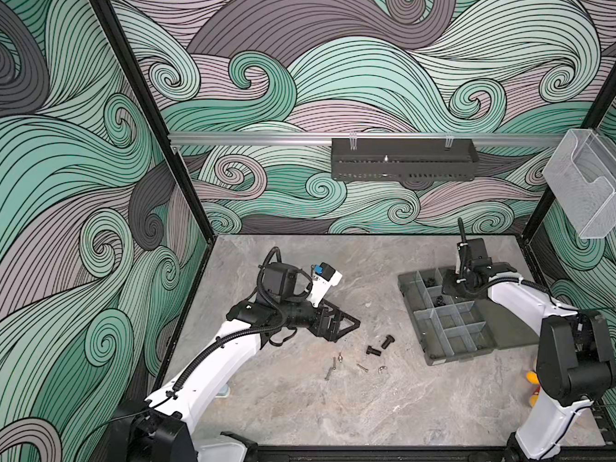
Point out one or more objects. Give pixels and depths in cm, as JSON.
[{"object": "silver long screw", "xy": [334, 359], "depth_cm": 93.2}]
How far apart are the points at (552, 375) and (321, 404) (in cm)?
55.2
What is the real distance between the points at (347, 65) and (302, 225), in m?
0.56
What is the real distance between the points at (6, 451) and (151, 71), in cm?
84.7
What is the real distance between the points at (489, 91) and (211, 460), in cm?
103.1
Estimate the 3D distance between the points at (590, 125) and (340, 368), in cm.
95.8
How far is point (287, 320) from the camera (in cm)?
66.9
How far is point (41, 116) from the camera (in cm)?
60.3
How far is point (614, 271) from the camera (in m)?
0.87
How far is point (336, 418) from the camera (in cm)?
83.2
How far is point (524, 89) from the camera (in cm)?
88.6
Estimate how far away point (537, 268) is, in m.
1.20
